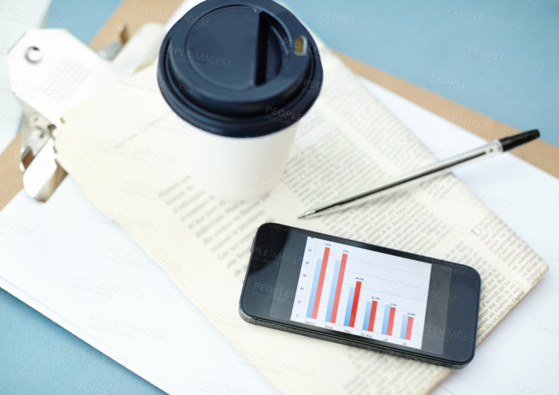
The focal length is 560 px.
Q1. How long is the ballpoint pen in actual size (m)? Round it. Just the number.
A1. 0.14

Q2. how wide would u say the smartphone is
Measure in m. Round it. Just the number.
A2. 0.05

Q3. How long do you think the smartphone is (m)? Round it. Just the number.
A3. 0.12

Q4. Estimate the physical length of the pen's black cap near (518, 139) from the picture. Measure in m. Round it. Just the number.
A4. 0.02

Q5. Measure the straight-line distance from the ballpoint pen near (425, 173) to the metal clipboard clip near (64, 87). Measure in m. Round it. Just the number.
A5. 0.21

